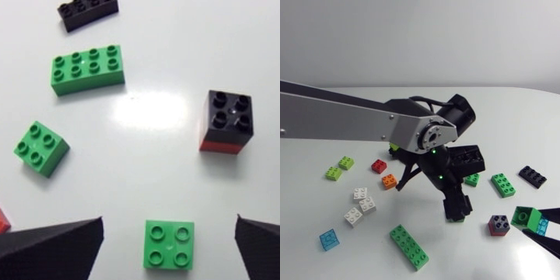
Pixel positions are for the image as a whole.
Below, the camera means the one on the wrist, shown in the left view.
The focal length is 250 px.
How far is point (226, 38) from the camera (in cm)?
23.5
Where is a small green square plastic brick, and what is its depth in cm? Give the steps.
Position in the image: (169, 245)
Opposite edges: (144, 243), (194, 246)
Span in pixels = √((194 − 144)² + (246 − 243)²) = 50 px
Actual span ≈ 3.2 cm
Distance from the camera = focal length × actual span ÷ span in pixels = 250 × 3.2 ÷ 50 = 16.0 cm
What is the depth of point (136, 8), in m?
0.246
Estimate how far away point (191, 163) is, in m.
0.190
